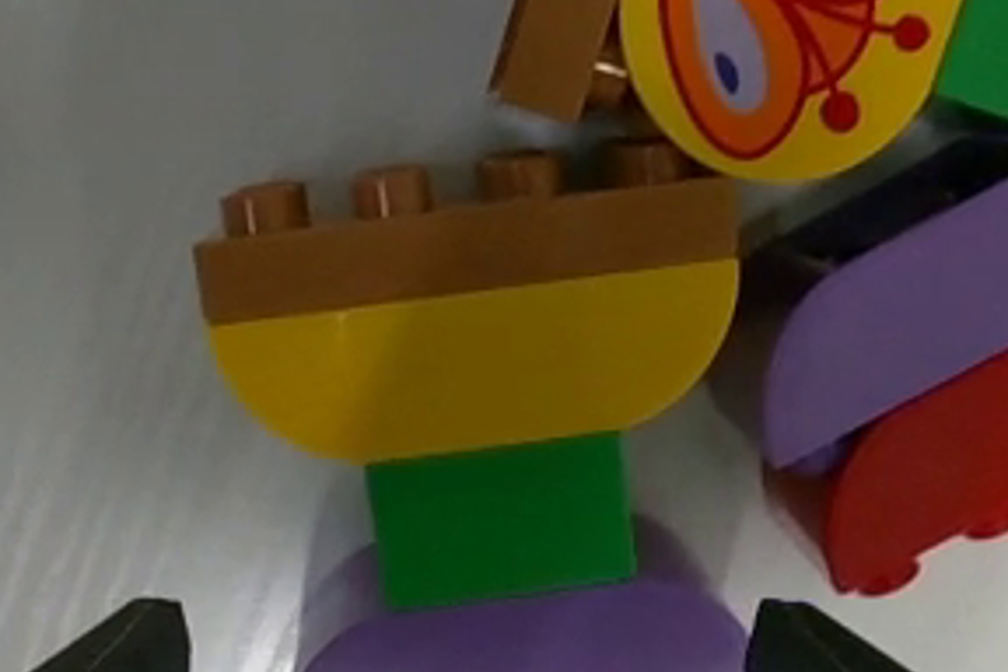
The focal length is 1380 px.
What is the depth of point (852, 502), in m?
0.17
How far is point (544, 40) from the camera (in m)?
0.16
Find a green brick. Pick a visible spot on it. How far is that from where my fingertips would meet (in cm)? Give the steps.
Where the fingertips would meet: pixel (461, 648), depth ≈ 14.9 cm
Green brick: pixel (505, 519), depth ≈ 17.0 cm
Forward = object depth − fingertip depth = 17.0 − 14.9 = 2.1 cm
Right of the fingertips ≈ 0.5 cm
Down from the fingertips ≈ -1.3 cm
Distance = √(forward² + right² + down²) = √(2.1² + 0.5² + (-1.3)²) = 2.5 cm
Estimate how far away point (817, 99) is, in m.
0.16
